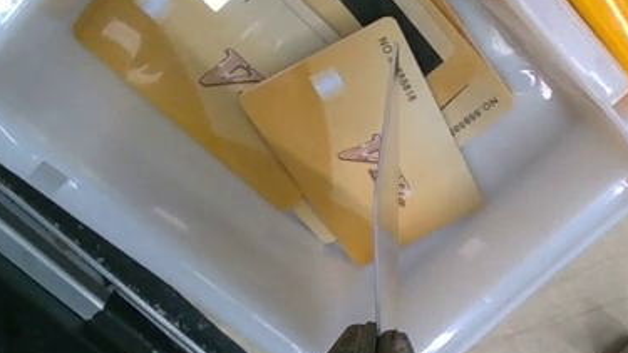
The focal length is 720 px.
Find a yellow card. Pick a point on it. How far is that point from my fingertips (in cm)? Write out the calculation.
Where the fingertips would meet: pixel (377, 342), depth ≈ 14.8 cm
Yellow card: pixel (319, 107), depth ≈ 22.9 cm
Forward = object depth − fingertip depth = 22.9 − 14.8 = 8.1 cm
Right of the fingertips ≈ -2.3 cm
Down from the fingertips ≈ -6.1 cm
Total distance = √(forward² + right² + down²) = √(8.1² + (-2.3)² + (-6.1)²) = 10.4 cm
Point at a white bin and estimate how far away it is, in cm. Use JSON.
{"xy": [7, 79], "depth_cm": 17.0}
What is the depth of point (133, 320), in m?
0.273
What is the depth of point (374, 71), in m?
0.226
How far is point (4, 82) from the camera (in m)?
0.168
